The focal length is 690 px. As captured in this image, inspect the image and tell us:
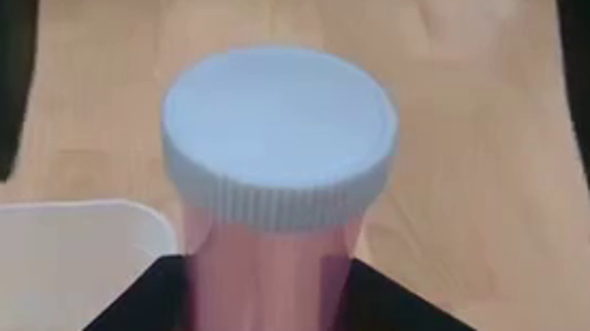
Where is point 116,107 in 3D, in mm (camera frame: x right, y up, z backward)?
(-91, 29, -343)

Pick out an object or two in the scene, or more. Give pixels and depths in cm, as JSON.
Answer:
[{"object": "white cap", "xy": [278, 135], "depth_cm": 7.4}, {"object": "pink medicine bottle", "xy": [257, 323], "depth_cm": 8.9}]

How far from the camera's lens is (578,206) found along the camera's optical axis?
32.4 cm

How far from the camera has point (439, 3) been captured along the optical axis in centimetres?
43.1

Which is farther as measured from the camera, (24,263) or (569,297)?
(569,297)

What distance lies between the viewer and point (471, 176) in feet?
1.084

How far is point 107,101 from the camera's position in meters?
0.345

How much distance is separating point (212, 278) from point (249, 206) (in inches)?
0.66

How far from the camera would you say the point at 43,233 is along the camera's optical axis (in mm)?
219

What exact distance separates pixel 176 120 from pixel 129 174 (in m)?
0.246

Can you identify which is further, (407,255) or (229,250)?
(407,255)

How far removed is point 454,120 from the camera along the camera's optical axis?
0.357 metres

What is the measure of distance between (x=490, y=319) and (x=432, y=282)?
0.025m

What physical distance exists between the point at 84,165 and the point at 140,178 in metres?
0.028

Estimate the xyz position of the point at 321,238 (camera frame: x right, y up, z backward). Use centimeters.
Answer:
(0.3, -0.8, -7.8)

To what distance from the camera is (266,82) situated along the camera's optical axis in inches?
3.15

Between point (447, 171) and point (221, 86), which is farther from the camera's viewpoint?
point (447, 171)

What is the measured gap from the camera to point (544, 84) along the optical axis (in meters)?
0.383
